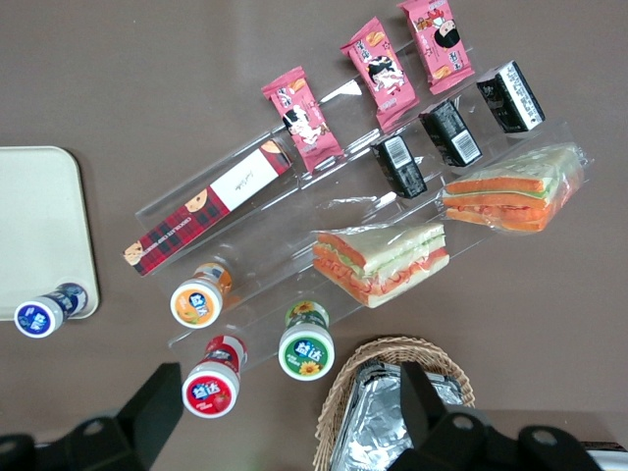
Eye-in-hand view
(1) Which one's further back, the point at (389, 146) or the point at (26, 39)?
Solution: the point at (26, 39)
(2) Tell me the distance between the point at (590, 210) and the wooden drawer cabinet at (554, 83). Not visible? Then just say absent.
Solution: absent
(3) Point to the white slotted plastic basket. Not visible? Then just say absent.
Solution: absent
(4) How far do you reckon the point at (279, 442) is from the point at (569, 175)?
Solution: ~603 mm
